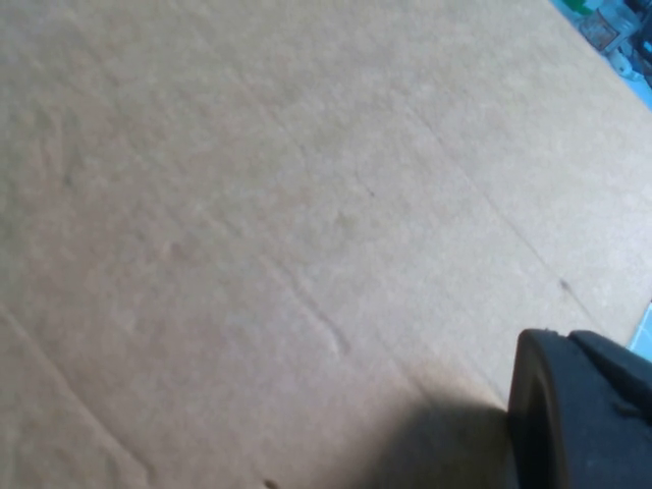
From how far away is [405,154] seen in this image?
0.700 feet

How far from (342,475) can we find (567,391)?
72 mm

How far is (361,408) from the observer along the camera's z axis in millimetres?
160

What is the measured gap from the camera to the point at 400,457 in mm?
159

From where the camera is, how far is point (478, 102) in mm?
246

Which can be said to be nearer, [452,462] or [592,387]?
[592,387]

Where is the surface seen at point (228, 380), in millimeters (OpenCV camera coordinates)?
(-22, 30, 147)

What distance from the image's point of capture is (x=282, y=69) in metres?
0.205

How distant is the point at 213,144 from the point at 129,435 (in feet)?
0.278

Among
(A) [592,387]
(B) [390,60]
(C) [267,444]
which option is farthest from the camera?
(B) [390,60]

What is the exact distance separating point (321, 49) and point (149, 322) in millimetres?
122

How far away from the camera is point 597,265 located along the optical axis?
0.231m

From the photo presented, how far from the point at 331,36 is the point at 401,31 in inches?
1.43

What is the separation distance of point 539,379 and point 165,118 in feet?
0.400

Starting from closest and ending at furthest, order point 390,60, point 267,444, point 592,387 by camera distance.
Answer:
point 592,387 < point 267,444 < point 390,60

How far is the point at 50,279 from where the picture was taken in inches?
5.45

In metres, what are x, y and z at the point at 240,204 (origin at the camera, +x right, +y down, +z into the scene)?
(-0.022, -0.014, 0.172)

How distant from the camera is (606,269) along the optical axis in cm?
23.3

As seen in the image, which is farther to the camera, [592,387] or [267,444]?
[267,444]

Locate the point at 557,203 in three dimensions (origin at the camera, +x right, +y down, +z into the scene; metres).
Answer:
(0.091, -0.019, 0.239)

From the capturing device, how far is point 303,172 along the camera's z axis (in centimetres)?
18.8

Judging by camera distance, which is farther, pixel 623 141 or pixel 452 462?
pixel 623 141
